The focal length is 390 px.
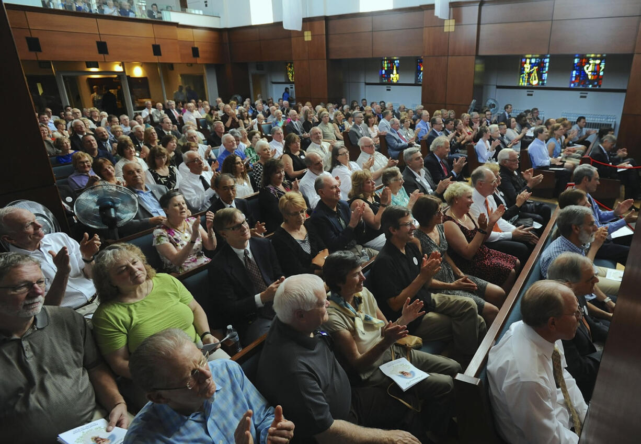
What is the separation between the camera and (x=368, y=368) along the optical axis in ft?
7.38

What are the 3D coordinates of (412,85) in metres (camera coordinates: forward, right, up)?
(13.55, 3.20, 4.75)

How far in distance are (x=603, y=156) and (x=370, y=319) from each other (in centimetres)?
695

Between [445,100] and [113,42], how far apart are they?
10715 mm

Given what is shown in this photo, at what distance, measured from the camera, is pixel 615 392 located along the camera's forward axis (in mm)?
316

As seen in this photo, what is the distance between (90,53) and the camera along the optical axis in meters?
12.0

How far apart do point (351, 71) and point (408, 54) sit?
9.86ft

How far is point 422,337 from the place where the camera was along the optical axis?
2.80 metres

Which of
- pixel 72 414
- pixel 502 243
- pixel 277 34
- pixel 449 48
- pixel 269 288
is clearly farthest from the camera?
pixel 277 34

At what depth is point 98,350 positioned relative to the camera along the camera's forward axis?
203cm

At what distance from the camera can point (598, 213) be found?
14.6ft

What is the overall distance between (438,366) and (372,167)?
4.08 meters

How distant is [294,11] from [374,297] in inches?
506

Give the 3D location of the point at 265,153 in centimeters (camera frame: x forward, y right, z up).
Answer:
(554, -78, 98)

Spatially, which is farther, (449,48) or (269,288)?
(449,48)

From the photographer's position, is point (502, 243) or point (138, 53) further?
point (138, 53)

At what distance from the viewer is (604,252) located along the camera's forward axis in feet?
13.1

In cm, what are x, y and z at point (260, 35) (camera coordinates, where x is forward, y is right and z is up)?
(1548, -238, 743)

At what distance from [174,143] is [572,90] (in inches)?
421

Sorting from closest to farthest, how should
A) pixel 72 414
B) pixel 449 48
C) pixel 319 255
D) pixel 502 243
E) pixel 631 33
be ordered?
pixel 72 414 → pixel 319 255 → pixel 502 243 → pixel 631 33 → pixel 449 48

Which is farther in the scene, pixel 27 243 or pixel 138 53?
pixel 138 53

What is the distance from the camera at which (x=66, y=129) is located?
830 cm

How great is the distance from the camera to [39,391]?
1.77m
